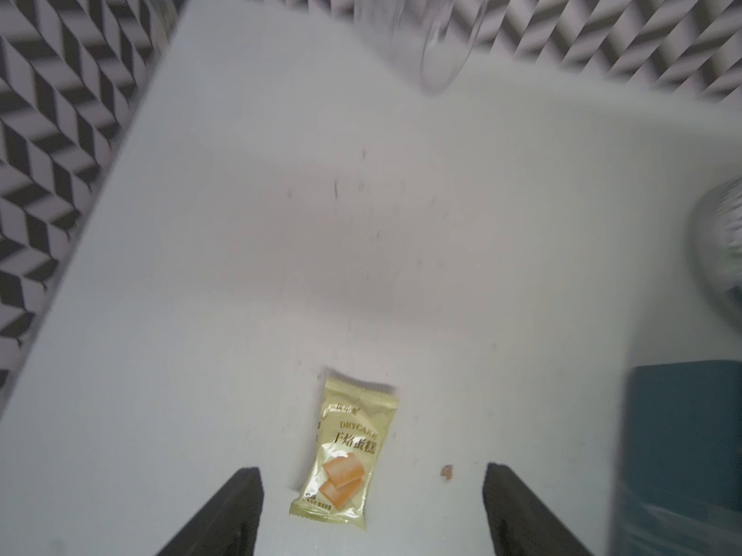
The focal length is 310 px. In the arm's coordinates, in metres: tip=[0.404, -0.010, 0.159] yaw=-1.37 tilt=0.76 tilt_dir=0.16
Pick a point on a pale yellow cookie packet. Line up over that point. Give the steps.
Pale yellow cookie packet: pixel (344, 448)
Spot straight below the gripper: (334, 413)
Gap right in the image ≈ 0.007 m
Gap up in the image ≈ -0.024 m
Image right, in the arm's axes = (cos(yaw), sin(yaw)) = (cos(-1.37), sin(-1.37)) = (0.199, -0.980)
Image up, in the arm's axes = (-sin(yaw), cos(yaw)) = (0.980, 0.199)
Move = gap right * image right + gap up * image up = 0.007 * (0.199, -0.980) + (-0.024) * (0.980, 0.199) = (-0.022, -0.012) m
Target = tip + move = (0.404, -0.010) + (-0.022, -0.012) = (0.382, -0.022) m
Distance to move = sqrt((-0.022)^2 + (-0.012)^2) = 0.025 m
Lined up before moving (within 0.02 m)? 0.025 >= 0.02, so no
